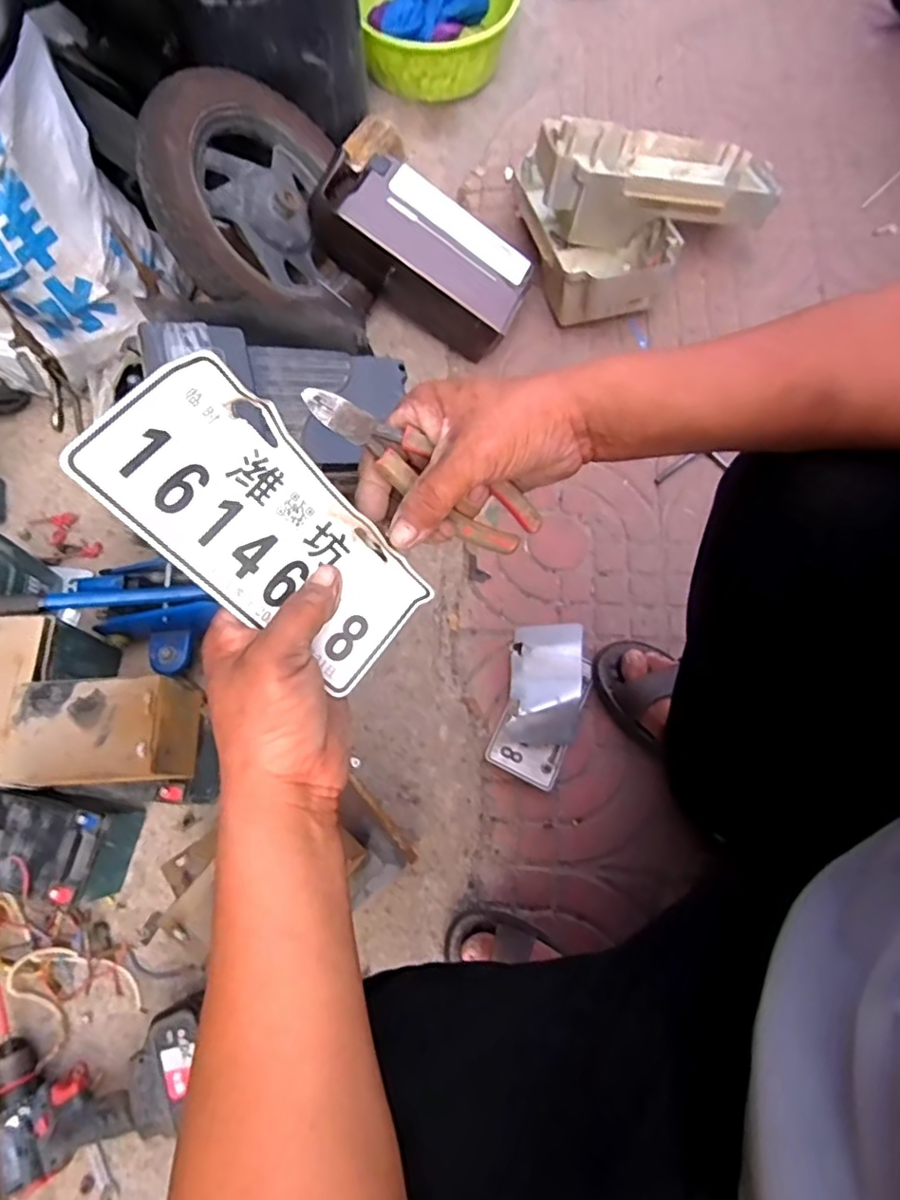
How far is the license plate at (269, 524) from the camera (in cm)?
31.5
